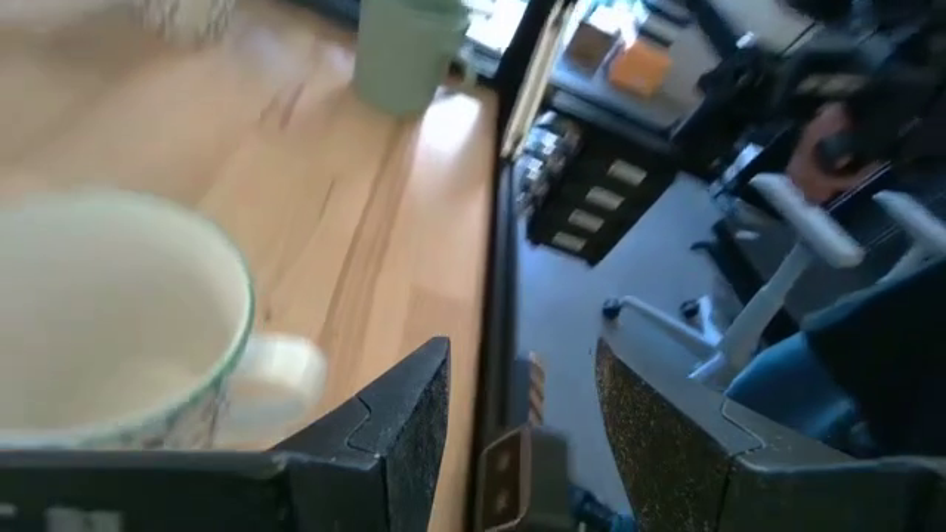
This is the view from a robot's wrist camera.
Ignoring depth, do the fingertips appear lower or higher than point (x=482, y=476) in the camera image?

The fingertips are higher in the camera image.

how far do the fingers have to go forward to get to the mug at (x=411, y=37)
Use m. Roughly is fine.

I'd say 0.31 meters.

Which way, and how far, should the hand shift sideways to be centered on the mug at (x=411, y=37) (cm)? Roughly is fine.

For the mug at (x=411, y=37): 6 centimeters to the left.

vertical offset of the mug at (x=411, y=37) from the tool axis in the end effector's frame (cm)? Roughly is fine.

The TCP, moving up or down in the tool frame to center on the mug at (x=411, y=37), needs to go 10 centimeters up.

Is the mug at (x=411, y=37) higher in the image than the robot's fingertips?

Yes.

